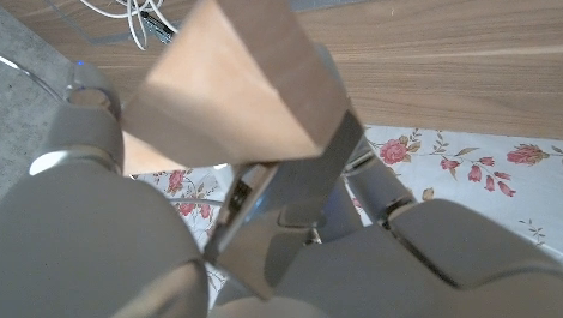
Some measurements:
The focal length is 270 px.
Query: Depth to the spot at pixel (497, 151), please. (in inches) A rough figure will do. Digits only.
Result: 18
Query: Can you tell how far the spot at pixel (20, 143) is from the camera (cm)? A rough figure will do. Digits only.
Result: 71
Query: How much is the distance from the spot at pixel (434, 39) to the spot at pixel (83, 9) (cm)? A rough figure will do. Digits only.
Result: 66
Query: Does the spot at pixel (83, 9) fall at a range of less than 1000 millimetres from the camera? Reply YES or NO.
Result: YES
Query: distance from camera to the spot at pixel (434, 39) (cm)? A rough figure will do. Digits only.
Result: 36
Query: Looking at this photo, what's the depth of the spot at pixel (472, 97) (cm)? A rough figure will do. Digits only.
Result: 42
